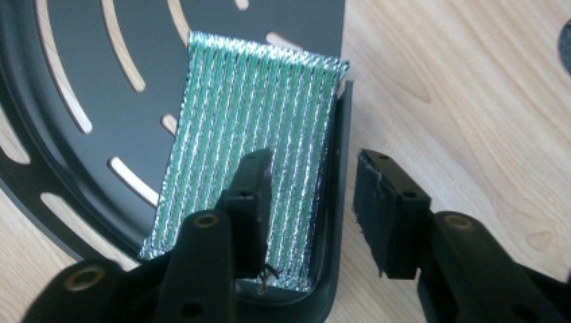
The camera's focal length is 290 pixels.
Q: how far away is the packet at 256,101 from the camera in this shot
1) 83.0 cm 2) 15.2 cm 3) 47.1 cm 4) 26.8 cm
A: 2)
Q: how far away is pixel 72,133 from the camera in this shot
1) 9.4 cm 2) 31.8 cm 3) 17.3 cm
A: 3)
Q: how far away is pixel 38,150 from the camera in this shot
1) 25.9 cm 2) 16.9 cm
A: 2)
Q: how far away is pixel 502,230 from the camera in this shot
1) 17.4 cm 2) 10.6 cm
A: 1)
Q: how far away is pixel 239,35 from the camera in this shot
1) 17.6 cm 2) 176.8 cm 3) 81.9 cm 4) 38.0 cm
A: 1)
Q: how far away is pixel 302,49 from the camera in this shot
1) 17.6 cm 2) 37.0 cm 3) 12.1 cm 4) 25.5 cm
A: 1)
